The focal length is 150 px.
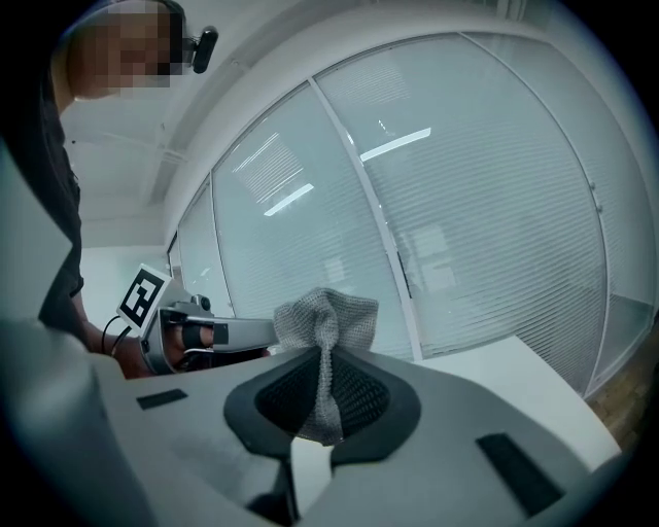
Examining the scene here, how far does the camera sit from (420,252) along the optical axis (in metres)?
0.496

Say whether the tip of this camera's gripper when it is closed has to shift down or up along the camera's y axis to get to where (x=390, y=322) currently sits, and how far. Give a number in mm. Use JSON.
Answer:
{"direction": "down", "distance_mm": 166}

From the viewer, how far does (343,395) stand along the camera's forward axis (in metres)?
0.083

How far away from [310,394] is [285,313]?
6.2cm

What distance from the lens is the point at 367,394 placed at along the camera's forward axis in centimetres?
6.5

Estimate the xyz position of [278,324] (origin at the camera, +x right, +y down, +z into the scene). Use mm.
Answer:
(-41, 47, 117)

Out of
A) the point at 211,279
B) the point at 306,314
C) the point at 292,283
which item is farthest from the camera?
the point at 211,279

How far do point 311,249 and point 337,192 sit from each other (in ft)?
0.868

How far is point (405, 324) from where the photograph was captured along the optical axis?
53.7cm

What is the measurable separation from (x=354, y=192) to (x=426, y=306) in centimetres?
50.7

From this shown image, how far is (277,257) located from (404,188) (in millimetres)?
636

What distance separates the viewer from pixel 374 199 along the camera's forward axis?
21.26 inches

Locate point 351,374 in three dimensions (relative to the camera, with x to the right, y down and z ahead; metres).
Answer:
(0.013, 0.062, 0.078)

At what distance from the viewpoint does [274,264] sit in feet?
2.516

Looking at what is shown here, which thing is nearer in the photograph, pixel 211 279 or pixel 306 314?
pixel 306 314

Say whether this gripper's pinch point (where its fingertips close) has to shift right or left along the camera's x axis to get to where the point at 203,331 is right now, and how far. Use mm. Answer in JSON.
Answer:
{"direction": "left", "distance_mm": 98}

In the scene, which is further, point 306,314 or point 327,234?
point 327,234

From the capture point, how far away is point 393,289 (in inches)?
21.59

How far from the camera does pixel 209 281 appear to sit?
1.088 m

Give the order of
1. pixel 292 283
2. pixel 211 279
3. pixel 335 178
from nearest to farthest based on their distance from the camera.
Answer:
pixel 335 178 < pixel 292 283 < pixel 211 279

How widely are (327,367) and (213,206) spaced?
4.500 feet

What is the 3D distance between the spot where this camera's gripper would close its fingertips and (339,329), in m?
0.016

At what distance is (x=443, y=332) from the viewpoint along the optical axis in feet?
1.550

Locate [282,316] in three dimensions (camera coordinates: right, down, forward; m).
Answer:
(-0.036, 0.039, 0.114)

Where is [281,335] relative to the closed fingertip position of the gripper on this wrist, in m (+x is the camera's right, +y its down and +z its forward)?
(-0.031, 0.002, 0.010)

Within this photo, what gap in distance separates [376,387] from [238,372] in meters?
0.069

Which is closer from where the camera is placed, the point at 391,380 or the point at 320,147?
the point at 391,380
